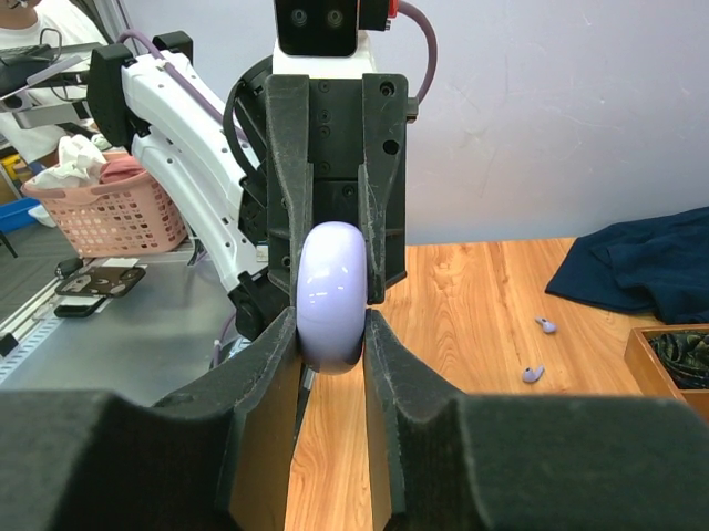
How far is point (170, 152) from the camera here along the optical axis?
0.453m

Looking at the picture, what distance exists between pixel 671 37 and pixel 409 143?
37.0 centimetres

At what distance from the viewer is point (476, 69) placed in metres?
0.618

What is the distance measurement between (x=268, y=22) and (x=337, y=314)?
0.632 meters

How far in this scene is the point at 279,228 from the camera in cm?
21.3

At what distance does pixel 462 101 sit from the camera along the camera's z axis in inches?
25.46

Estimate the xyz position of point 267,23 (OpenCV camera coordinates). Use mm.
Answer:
(-122, -349, 623)

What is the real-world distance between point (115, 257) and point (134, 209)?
0.136 m

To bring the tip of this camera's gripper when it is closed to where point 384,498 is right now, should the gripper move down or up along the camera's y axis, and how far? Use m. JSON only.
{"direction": "down", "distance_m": 0.017}

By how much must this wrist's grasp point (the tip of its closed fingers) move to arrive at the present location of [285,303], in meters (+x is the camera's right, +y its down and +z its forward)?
(-0.066, 0.025, 0.323)

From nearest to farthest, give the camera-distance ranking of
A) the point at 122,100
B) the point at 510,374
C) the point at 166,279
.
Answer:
the point at 122,100 < the point at 510,374 < the point at 166,279

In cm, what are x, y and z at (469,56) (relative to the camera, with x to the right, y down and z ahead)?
(16.8, -29.4, 61.1)

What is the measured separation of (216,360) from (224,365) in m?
0.529

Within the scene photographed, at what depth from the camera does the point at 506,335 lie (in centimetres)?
55.4

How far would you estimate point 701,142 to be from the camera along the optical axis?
63.3 cm

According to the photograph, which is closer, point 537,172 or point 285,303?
point 285,303

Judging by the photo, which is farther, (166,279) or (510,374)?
(166,279)

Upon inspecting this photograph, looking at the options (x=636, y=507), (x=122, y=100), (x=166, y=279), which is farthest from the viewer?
(x=166, y=279)

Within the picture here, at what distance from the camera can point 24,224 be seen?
9.464ft

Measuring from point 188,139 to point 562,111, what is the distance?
0.534 meters

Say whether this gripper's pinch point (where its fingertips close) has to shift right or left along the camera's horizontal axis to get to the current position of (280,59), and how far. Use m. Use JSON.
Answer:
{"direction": "left", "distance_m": 0.031}

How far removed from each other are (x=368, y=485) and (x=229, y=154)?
1.102 ft

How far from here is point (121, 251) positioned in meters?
0.862

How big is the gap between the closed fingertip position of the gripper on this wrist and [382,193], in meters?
0.061

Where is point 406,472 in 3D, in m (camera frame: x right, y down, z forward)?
(0.007, 0.027, 0.055)

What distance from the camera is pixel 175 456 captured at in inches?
1.90
